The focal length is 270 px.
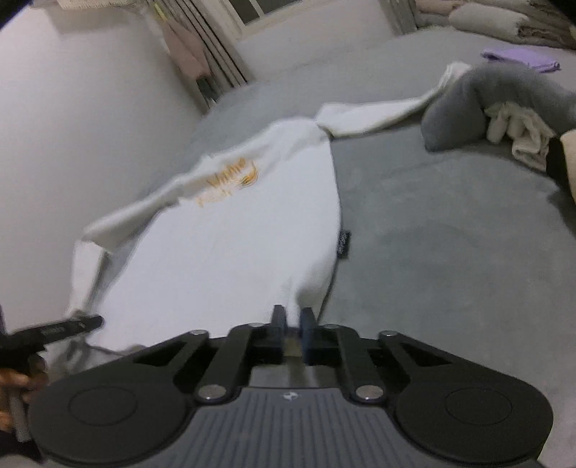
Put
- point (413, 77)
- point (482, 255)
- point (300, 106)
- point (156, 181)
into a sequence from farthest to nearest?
point (156, 181)
point (300, 106)
point (413, 77)
point (482, 255)

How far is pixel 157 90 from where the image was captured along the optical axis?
68.09 inches

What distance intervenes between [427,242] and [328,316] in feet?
0.295

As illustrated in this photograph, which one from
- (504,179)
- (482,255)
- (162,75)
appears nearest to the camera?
(482,255)

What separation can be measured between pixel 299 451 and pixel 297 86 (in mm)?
964

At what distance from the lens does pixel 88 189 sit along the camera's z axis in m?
1.063

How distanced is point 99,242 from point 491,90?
0.641 metres

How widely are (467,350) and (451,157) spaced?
7.72 inches

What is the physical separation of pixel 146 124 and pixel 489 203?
203.5 centimetres

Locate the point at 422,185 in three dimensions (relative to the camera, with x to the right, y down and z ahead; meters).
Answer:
(0.121, -0.059, 0.217)

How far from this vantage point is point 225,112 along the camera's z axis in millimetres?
1022

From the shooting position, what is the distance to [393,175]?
0.247m

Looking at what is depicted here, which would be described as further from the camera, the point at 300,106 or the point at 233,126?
the point at 233,126

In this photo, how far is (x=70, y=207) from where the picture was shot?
949mm

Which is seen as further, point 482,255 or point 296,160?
point 296,160

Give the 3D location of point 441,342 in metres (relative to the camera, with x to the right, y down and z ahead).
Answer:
(0.087, 0.053, 0.128)

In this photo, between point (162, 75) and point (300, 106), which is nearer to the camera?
point (300, 106)

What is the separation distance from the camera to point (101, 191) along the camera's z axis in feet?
3.768

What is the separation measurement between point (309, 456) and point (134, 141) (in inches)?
74.45

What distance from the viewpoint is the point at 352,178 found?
0.274 metres

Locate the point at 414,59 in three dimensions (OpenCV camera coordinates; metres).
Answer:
(0.353, -0.540, 0.550)

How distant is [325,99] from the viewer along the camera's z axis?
0.542 meters

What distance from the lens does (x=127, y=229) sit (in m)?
0.441
